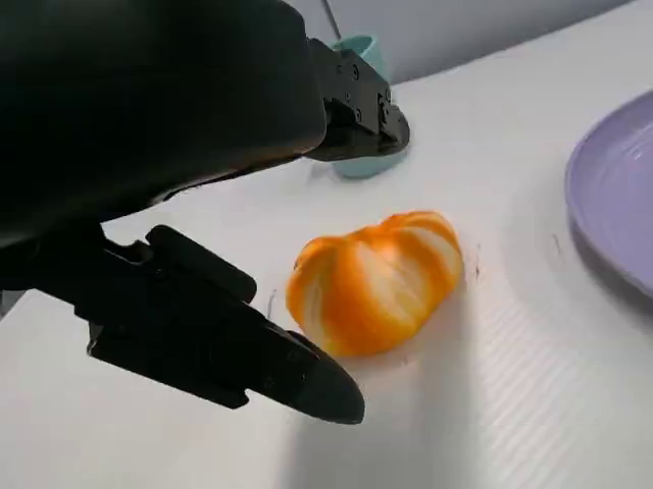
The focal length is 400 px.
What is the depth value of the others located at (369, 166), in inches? Roughly 13.5 in.
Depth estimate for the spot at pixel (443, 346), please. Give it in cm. Roughly 20.6 cm.
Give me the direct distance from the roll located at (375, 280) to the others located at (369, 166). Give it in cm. Roughly 17.0 cm.
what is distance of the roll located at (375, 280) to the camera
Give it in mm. Roughly 196 mm.
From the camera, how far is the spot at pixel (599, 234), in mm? Roughly 194 mm.
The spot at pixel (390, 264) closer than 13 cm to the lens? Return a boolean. False
